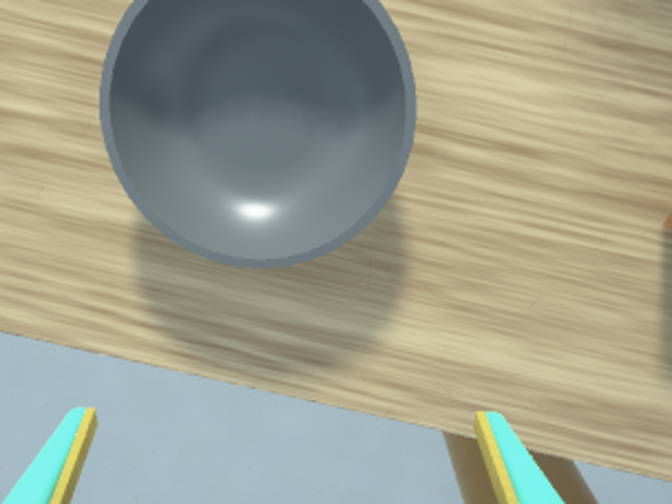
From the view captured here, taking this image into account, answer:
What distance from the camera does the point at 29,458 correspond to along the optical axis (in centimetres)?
116.3

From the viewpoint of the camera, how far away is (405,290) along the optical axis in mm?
228

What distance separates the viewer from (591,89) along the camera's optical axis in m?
0.209

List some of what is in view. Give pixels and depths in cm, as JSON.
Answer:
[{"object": "bowl", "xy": [257, 105], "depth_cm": 20.4}]

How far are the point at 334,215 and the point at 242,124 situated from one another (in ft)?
0.137

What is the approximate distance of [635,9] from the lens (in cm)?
20.2

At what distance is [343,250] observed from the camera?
0.731ft

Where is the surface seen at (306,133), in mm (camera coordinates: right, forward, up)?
(-10, 207, 38)

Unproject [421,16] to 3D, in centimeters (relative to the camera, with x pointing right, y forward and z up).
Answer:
(2.5, 20.1, 7.1)

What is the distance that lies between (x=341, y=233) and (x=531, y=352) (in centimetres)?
8.9

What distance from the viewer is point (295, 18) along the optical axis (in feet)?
0.638

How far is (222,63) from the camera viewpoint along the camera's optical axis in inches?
7.87

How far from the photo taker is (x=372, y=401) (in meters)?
0.241
